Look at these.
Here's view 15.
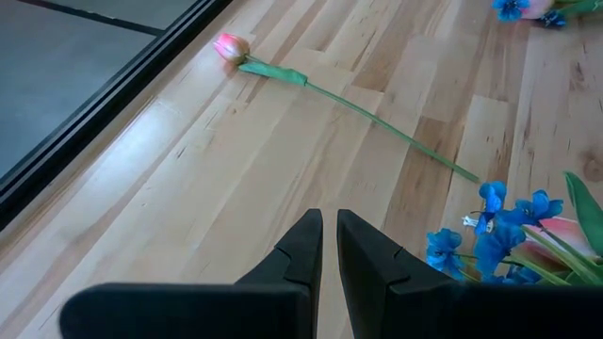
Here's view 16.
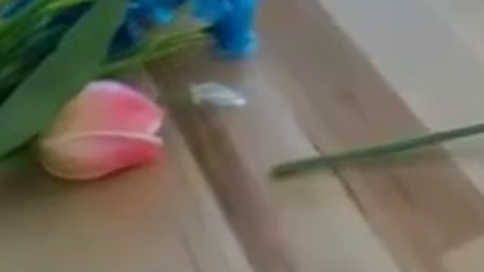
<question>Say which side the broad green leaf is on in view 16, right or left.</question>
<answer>left</answer>
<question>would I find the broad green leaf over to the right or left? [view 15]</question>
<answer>right</answer>
